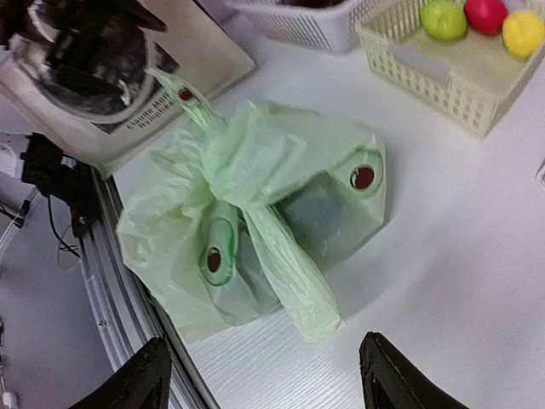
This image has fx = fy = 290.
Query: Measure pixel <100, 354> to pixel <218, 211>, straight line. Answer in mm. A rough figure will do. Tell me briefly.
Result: 297 millimetres or so.
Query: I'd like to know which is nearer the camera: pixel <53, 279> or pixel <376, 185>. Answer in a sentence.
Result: I'd say pixel <376, 185>.
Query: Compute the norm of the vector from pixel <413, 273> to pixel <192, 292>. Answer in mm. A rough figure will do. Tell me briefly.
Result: approx 209 millimetres
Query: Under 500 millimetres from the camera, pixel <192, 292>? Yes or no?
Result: Yes
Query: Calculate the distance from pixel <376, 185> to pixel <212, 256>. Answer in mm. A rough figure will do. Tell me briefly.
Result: Somewhere around 154 millimetres.
